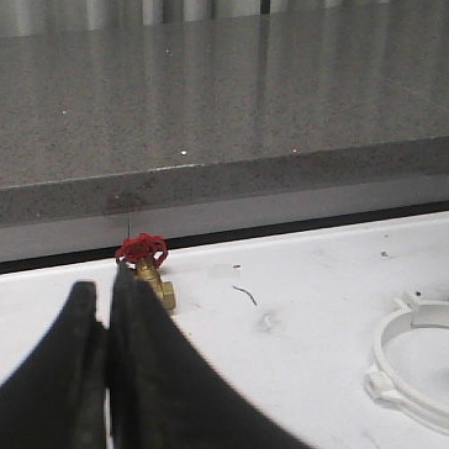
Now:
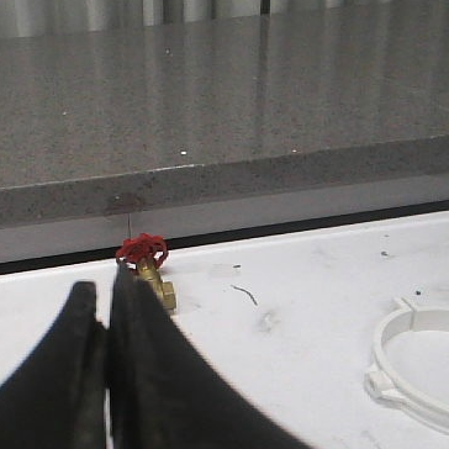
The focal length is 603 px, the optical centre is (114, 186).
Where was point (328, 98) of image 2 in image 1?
[328, 98]
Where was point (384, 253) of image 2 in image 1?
[384, 253]
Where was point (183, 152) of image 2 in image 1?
[183, 151]
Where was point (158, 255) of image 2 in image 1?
[158, 255]
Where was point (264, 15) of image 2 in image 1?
[264, 15]
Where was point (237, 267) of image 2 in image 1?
[237, 267]
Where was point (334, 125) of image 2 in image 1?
[334, 125]
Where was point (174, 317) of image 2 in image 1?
[174, 317]
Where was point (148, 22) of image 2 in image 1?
[148, 21]
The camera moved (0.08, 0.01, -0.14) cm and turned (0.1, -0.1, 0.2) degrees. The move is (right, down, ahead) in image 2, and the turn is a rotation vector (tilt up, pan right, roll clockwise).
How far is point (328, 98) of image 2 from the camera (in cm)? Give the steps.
Same point in image 1: (328, 98)
Lens distortion: small
Corrected for the turn = (328, 98) rotated by (-0.1, 0.1, -0.2) degrees = (329, 98)
Parallax in x = 329 - 328 = 1 px, too small to triangulate
Depth by eye ≈ 74.5 cm
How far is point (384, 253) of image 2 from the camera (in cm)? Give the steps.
Same point in image 1: (384, 253)
Lens distortion: small
Corrected for the turn = (384, 253) rotated by (-0.1, 0.1, -0.2) degrees = (386, 253)
Parallax in x = 386 - 384 = 2 px, too small to triangulate
Depth by eye ≈ 60.7 cm
